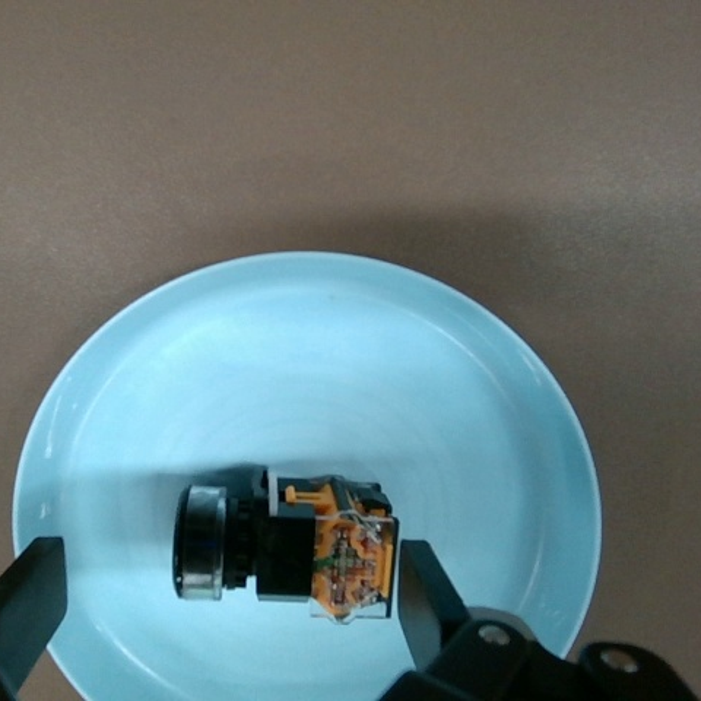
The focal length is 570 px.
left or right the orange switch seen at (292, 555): right
